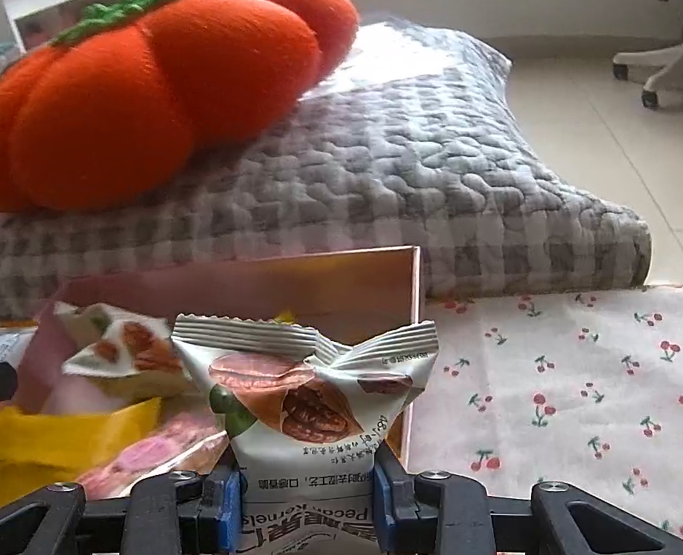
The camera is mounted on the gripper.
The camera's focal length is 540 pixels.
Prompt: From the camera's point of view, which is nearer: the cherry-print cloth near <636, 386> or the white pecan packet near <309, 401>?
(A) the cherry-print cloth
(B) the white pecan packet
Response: (B) the white pecan packet

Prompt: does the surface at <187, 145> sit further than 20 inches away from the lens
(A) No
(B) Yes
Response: (A) No

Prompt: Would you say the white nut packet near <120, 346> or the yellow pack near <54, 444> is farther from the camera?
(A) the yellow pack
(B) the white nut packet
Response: (B) the white nut packet

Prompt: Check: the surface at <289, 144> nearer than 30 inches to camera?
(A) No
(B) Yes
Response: (B) Yes

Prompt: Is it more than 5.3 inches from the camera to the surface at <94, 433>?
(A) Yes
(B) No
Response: (A) Yes

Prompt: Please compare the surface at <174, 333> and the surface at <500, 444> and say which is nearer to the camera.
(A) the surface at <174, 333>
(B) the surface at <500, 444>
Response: (A) the surface at <174, 333>

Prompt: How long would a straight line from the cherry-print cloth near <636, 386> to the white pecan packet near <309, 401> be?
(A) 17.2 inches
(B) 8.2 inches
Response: (B) 8.2 inches

